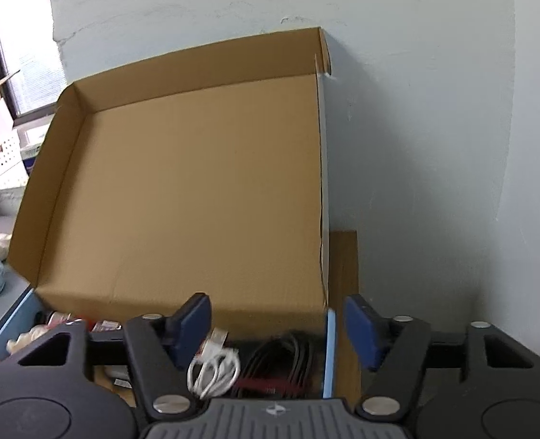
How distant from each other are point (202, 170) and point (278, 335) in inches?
6.86

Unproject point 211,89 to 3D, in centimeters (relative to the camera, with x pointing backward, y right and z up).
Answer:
(-38.1, -6.7, 14.8)

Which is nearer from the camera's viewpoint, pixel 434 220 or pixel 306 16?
pixel 306 16

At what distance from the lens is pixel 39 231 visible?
1.153 feet

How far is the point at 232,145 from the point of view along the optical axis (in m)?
0.346

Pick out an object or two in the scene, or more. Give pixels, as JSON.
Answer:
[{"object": "coiled black cable", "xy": [284, 367]}, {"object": "coiled white USB cable", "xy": [214, 367]}]

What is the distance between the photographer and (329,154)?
40.9 cm

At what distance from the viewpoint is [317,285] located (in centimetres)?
27.4

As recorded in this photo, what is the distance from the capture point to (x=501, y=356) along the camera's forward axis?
0.068m

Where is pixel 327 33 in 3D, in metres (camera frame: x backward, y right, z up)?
(-0.328, 0.058, 0.193)

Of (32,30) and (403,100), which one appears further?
(32,30)

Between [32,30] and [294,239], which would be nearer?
[294,239]

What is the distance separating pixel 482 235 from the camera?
16.16 inches

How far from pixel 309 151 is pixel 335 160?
9.5cm

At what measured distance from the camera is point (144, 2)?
0.345 m

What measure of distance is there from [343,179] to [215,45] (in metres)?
0.217

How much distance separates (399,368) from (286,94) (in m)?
0.329

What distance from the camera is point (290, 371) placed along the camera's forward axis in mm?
245
